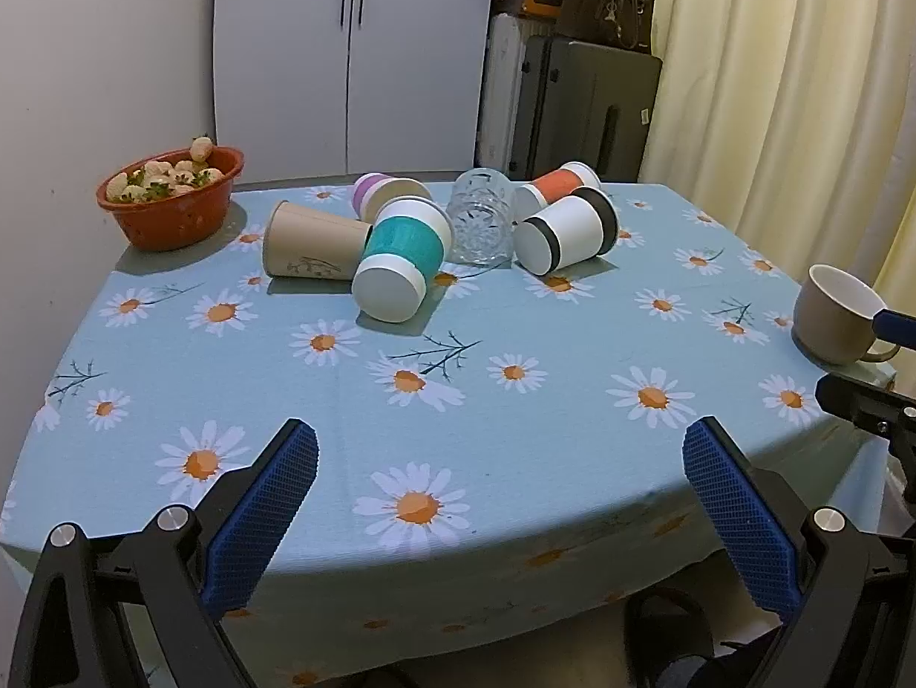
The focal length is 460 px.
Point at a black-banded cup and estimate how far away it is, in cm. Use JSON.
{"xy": [568, 234], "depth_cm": 42.5}
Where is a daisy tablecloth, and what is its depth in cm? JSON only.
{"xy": [427, 416], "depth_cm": 28.2}
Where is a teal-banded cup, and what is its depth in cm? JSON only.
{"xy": [401, 264], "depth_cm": 33.1}
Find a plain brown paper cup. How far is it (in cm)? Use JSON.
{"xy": [309, 244], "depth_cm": 35.7}
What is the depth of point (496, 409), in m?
0.294
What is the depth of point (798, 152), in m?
0.911
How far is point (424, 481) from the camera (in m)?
0.241
